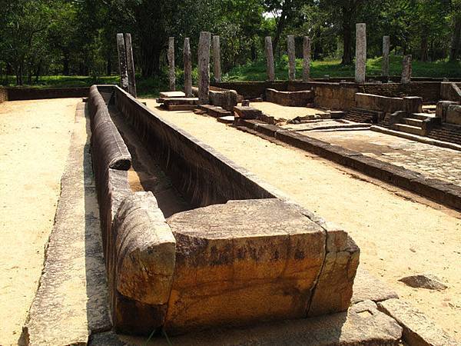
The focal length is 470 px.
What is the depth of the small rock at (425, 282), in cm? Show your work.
Edge pixels: (398, 280), (447, 286)
Real size ~ 39.7 cm
Size in pixels = sqrt((447 - 398)**2 + (286 - 280)**2) = 49 px
Distance from the camera = focal length * real size / size in pixels = 470 * 39.7 / 49 = 380.8 cm
